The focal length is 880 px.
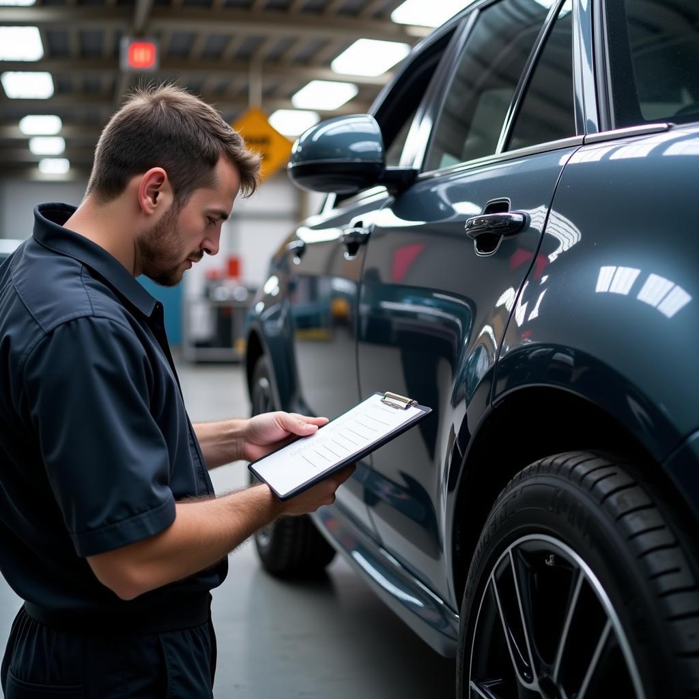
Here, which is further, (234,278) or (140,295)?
(234,278)

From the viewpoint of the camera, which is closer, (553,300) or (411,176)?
(553,300)

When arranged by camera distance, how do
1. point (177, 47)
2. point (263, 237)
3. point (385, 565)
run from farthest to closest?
1. point (263, 237)
2. point (177, 47)
3. point (385, 565)

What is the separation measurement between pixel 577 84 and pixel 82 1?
957cm

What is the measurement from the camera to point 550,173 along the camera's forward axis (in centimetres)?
140

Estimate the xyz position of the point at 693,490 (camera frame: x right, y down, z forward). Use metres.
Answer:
(0.37, 0.15, 0.95)

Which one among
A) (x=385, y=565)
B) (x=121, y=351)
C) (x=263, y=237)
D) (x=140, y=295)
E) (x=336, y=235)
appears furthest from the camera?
(x=263, y=237)

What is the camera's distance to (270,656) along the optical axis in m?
2.57

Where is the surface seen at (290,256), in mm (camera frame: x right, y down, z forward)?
(-199, -314, 2980)

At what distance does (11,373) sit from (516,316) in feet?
2.42

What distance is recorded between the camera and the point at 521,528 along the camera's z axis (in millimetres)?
1244

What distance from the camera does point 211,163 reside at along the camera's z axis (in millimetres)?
1426

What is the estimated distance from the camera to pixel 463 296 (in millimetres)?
1572

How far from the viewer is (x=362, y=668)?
8.09ft

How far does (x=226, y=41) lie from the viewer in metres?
11.8

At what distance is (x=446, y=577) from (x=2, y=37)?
1065 centimetres

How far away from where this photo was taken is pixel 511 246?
1.43 metres

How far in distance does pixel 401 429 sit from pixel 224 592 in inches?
74.8

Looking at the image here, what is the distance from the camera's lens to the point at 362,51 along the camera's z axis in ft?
38.1

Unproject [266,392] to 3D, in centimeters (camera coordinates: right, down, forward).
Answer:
(-30, 16, 319)

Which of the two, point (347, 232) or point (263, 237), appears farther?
point (263, 237)

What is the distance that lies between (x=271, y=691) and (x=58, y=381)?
1463mm

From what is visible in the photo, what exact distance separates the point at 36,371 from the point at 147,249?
12.9 inches
